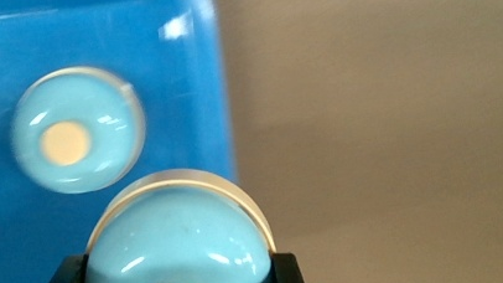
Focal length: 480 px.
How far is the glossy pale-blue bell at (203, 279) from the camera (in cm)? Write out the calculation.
True size: about 5.2 cm
Endpoints: (86, 274), (271, 282)
Size in the image = sqrt((271 - 86)^2 + (282 - 274)^2) = 185 px
Distance = focal length * true size / size in the image = 480 * 5.2 / 185 = 13.5 cm
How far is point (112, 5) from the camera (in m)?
0.245
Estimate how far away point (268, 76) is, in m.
0.259
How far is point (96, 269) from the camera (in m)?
0.131
